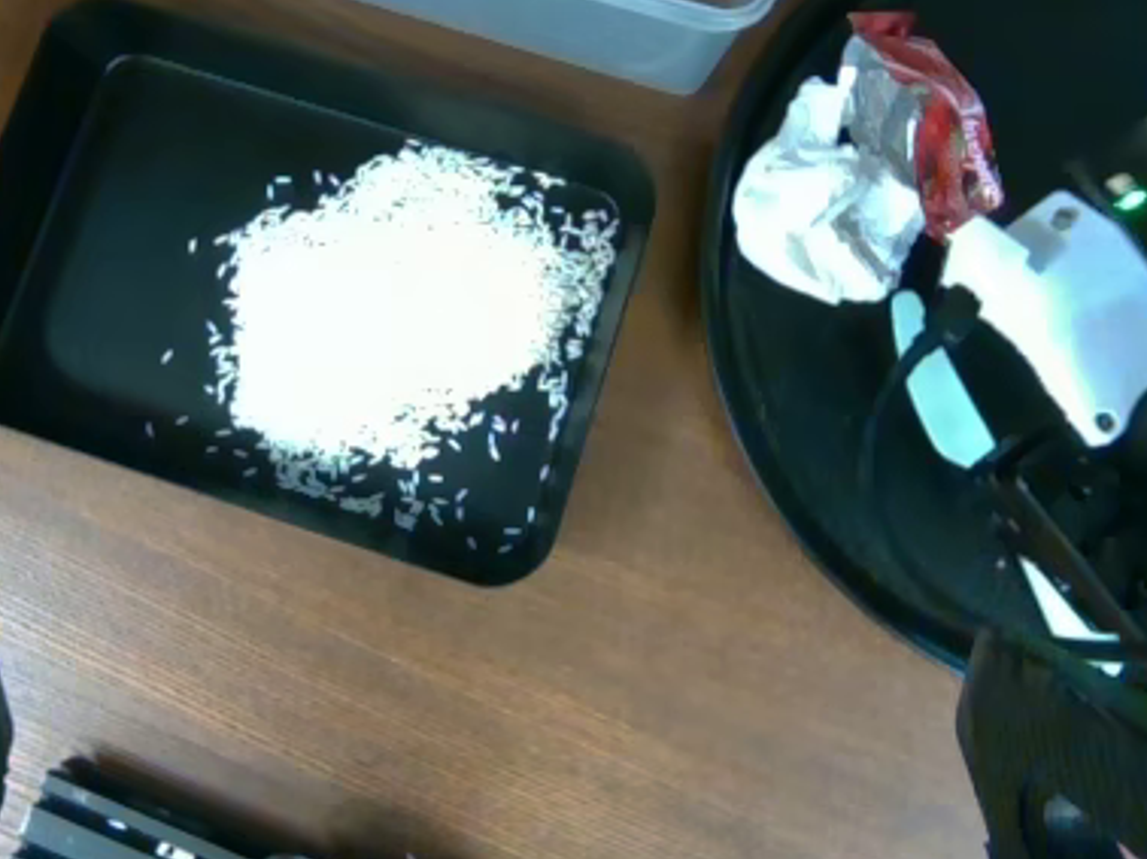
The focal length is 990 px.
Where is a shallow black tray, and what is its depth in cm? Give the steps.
Position in the image: (174, 107)
Opposite edges: (219, 497), (354, 72)
Size in pixels = √((354 - 219)² + (497 - 72)²) = 446 px
Real size ≈ 19.4 cm
Depth = focal length × real size / size in pixels = 990 × 19.4 / 446 = 43.1 cm
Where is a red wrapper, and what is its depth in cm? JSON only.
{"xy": [957, 180], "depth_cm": 39.6}
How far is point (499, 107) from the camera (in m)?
0.426
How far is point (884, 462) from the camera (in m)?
0.416
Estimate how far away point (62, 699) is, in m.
0.406
